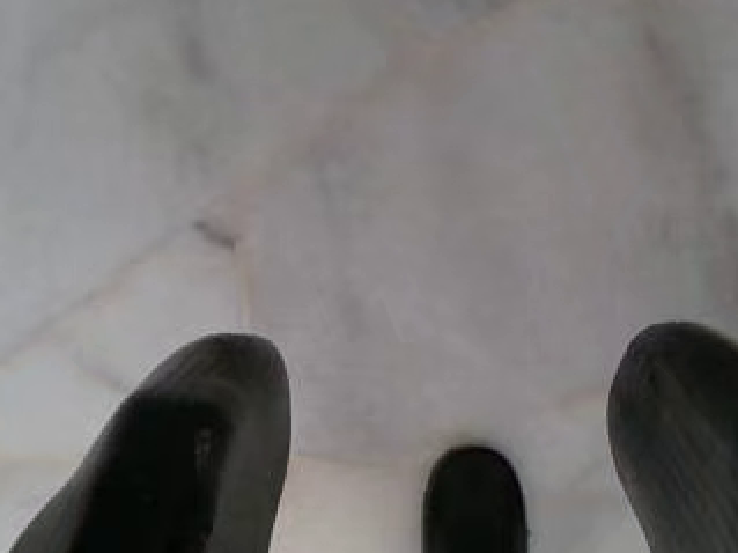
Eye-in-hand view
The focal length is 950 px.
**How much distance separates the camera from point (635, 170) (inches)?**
27.4 inches

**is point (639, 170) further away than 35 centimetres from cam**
Yes

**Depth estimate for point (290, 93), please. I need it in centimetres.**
70.2 centimetres

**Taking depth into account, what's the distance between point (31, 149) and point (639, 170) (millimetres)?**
449 millimetres

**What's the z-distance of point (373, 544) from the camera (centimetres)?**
66.1 centimetres

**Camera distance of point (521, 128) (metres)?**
0.699 metres

